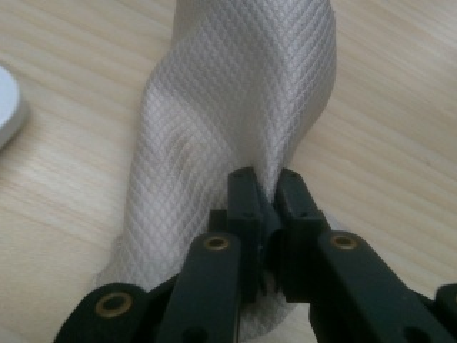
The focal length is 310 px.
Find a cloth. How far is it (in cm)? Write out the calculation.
Pixel: (239, 86)
Edges: (142, 124), (287, 162)
Apparent size = sqrt((287 - 142)^2 + (162 - 124)^2) = 150 px
True size: about 5.0 cm
Depth = focal length * true size / apparent size = 310 * 5.0 / 150 = 10.3 cm
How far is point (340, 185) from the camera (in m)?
0.145
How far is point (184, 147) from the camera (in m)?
0.104
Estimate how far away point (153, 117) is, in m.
0.105
